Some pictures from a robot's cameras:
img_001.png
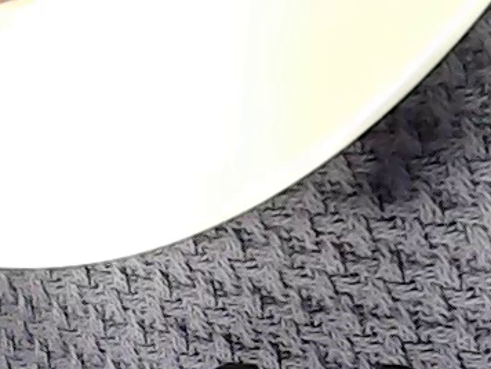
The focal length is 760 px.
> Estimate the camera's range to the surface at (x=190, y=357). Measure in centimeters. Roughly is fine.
15
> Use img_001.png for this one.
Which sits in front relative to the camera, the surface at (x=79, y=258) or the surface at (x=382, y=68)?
surface at (x=382, y=68)
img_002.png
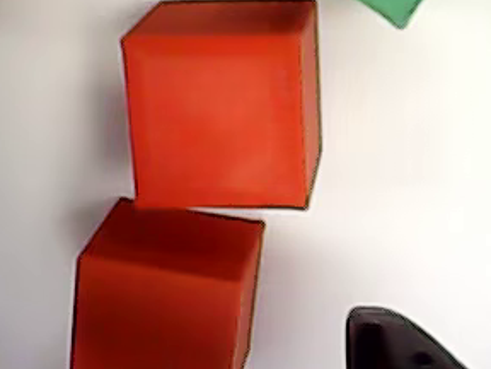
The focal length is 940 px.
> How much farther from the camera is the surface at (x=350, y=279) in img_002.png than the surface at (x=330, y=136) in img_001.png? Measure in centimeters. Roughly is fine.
3
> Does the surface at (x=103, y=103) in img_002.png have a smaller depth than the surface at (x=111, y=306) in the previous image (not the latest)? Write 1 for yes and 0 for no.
1
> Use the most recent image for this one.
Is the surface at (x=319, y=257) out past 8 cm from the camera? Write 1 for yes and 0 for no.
1
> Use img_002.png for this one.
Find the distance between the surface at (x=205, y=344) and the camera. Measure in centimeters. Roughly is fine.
12
